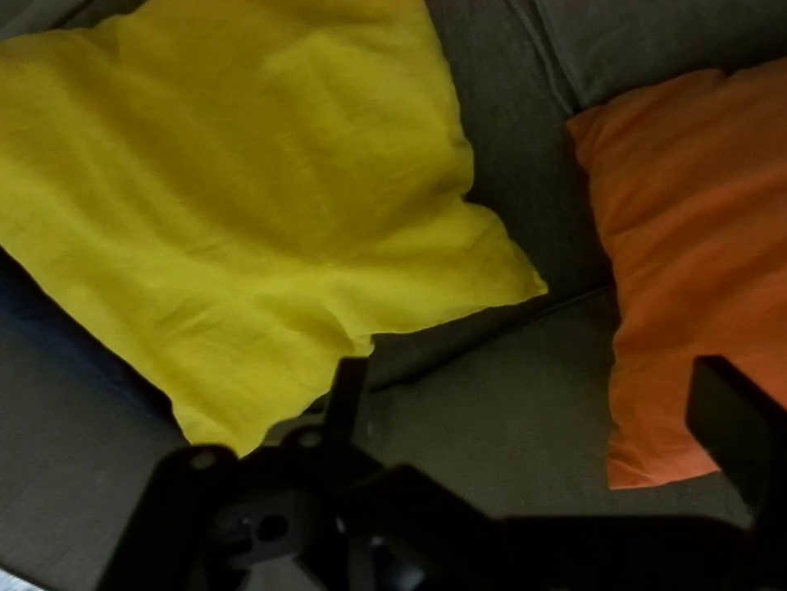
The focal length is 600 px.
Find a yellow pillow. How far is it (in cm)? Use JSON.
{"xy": [244, 196], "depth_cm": 46.3}
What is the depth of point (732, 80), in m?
0.516
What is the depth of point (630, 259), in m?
0.527
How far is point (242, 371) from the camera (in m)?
0.546
